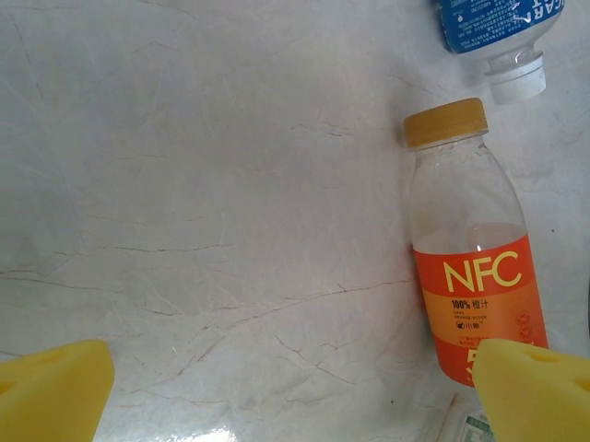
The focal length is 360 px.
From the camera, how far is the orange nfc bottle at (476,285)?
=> About 184mm
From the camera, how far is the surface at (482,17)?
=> About 197mm
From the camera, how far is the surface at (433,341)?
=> About 231mm
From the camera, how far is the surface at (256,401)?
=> About 155mm
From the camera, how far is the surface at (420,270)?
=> About 205mm
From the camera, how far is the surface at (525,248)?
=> About 183mm
